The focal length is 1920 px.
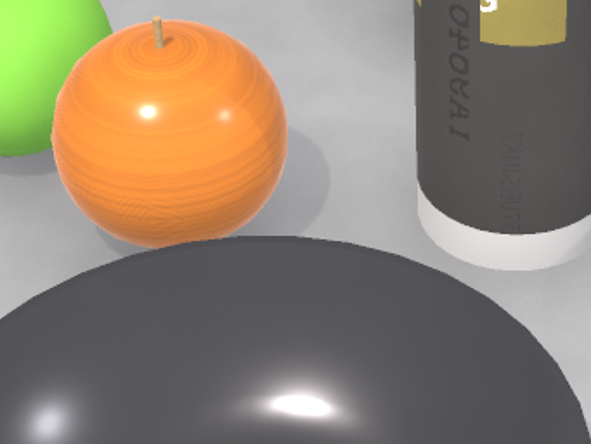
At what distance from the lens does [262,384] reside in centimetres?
54.3

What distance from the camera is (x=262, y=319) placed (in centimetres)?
54.6

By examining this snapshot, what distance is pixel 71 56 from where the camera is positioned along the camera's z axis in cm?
61.4

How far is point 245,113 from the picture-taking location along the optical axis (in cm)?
57.2

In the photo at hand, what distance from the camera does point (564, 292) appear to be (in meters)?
0.58

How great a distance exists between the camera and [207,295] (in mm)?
545
